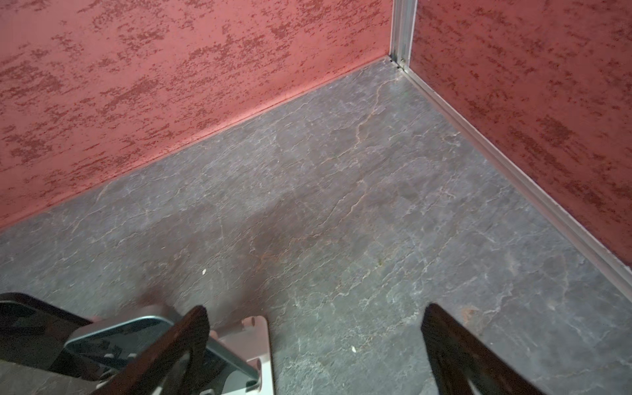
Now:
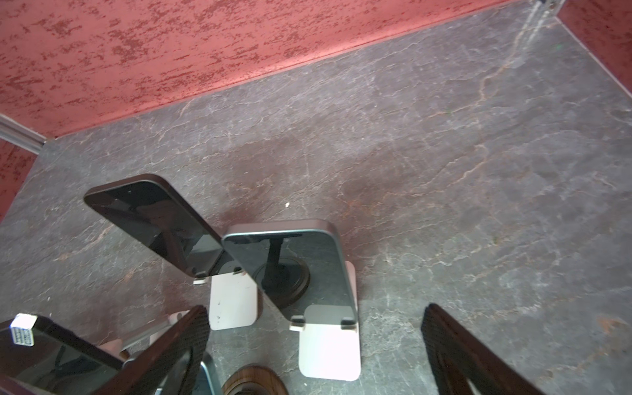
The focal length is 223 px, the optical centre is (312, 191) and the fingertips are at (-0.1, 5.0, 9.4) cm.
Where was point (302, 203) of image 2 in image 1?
[218, 266]
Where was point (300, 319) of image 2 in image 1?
[209, 393]
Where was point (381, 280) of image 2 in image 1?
[292, 326]
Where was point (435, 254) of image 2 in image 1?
[335, 288]
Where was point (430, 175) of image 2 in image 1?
[325, 215]
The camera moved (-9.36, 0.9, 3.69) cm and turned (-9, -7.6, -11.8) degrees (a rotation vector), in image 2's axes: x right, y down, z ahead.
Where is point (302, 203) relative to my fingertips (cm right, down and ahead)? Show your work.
Match in image 1: (218, 266)
Lens distortion: small
Corrected for the turn = (218, 266) rotated by (9, 7.6, 11.8) degrees = (245, 210)
Shift in x = 245 - 302 = -57 px
Pixels from centre = 245 - 312 = -67 px
Depth = (focal length * move right - pixels from centre * move ahead) / shift = (223 * (-9.36) - (-67) * 3.69) / (-57) = (-2087.28 - (-247.23)) / (-57) = -1840.05 / (-57) = 32.3 cm
Right of the camera ~ -1.3 cm
Down from the camera ~ 1.6 cm
From the fingertips = (right, down, depth) - fingertips = (-1.3, 1.6, 32.3) - (-0.1, 5.0, 9.4) = (-1.2, -3.4, 22.9) cm
If I closed now, would that point be between the fingertips? no
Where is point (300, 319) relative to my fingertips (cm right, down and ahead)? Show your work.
Match in image 1: (209, 393)
Lens distortion: small
Corrected for the turn = (209, 393) rotated by (9, 7.6, 11.8) degrees = (222, 311)
Shift in x = 222 - 300 = -78 px
Pixels from centre = 222 - 312 = -90 px
Depth = (focal length * move right - pixels from centre * move ahead) / shift = (223 * (-9.36) - (-90) * 3.69) / (-78) = (-2087.28 - (-332.1)) / (-78) = -1755.18 / (-78) = 22.5 cm
Right of the camera ~ -1.2 cm
Down from the camera ~ 12.1 cm
From the fingertips = (right, down, depth) - fingertips = (-1.2, 12.1, 22.5) - (-0.1, 5.0, 9.4) = (-1.1, 7.1, 13.1) cm
If I closed now, would that point be between the fingertips? no
